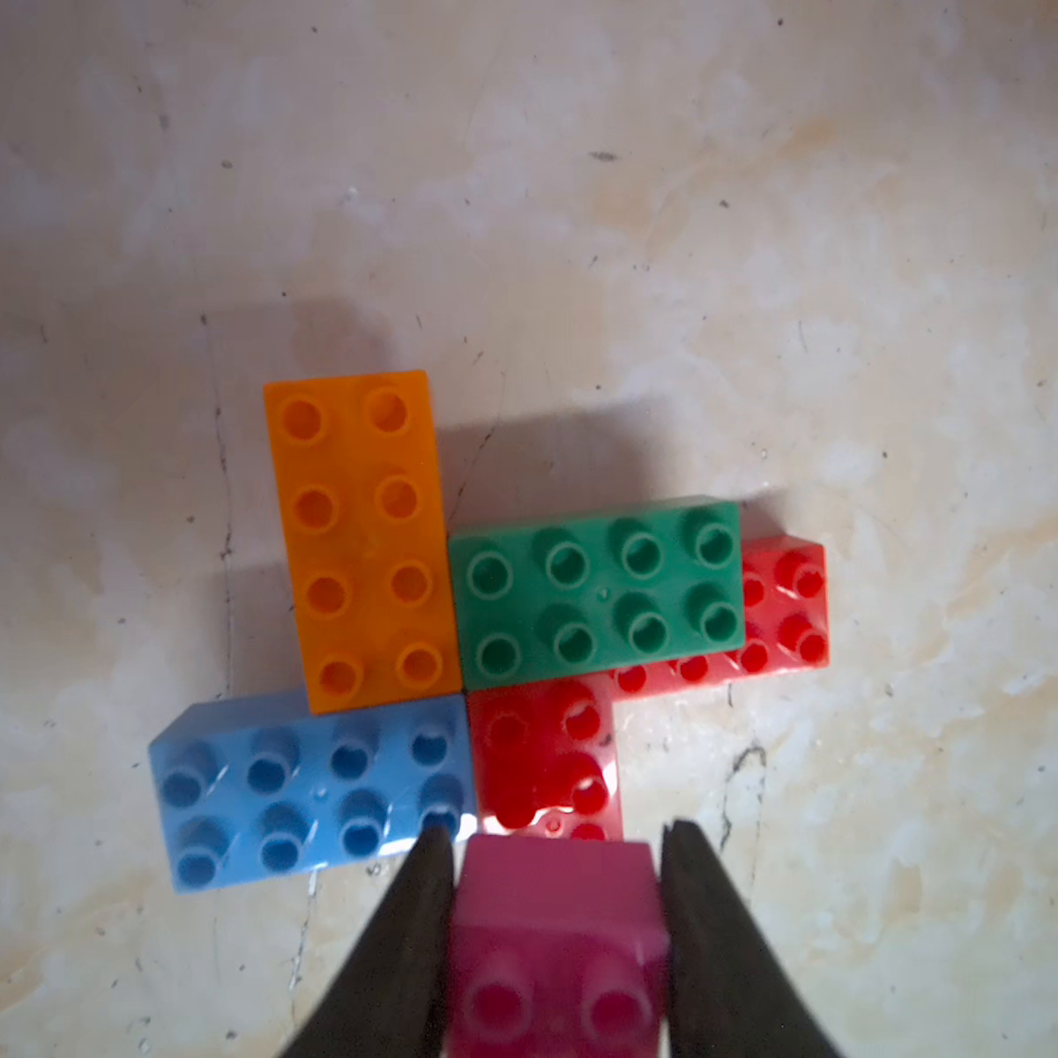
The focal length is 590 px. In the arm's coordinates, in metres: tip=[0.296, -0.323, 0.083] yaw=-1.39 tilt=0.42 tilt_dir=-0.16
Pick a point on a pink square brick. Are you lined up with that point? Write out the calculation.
Pink square brick: pixel (558, 927)
Going straight down, the gripper lands at: (551, 858)
Gap right in the image ≈ -0.002 m
Gap up in the image ≈ 0.001 m
Image right, in the arm's axes = (cos(yaw), sin(yaw)) = (cos(-1.39), sin(-1.39)) = (0.180, -0.984)
Image up, in the arm's axes = (-sin(yaw), cos(yaw)) = (0.984, 0.180)
Move = gap right × image right + gap up × image up = -0.002 × (0.180, -0.984) + 0.001 × (0.984, 0.180) = (0.001, 0.002) m
Goal = tip + move = (0.296, -0.323) + (0.001, 0.002) = (0.297, -0.321) m
Length of the move = √(0.001² + 0.002²) = 0.002 m
Lined up (within 0.02 m)? 0.002 < 0.02, so yes
